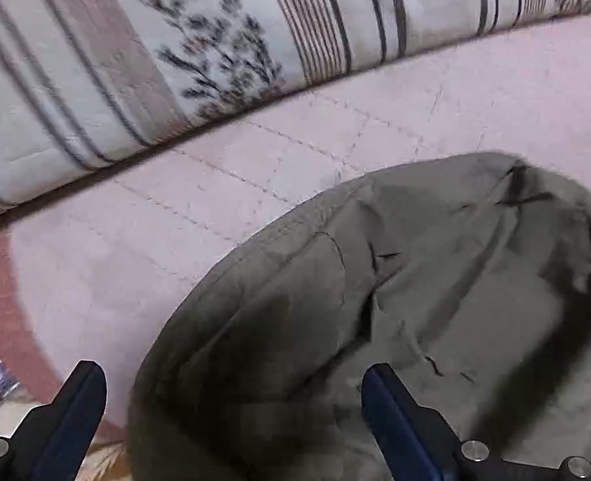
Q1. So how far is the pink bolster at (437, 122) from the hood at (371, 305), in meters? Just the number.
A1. 0.124

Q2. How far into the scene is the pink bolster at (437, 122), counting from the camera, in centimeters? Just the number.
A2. 22.7

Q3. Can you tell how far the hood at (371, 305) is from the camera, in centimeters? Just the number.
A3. 17.5

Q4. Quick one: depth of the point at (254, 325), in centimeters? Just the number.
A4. 14.6

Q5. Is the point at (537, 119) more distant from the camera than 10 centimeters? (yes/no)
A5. yes

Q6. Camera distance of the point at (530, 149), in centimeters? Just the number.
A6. 22.6

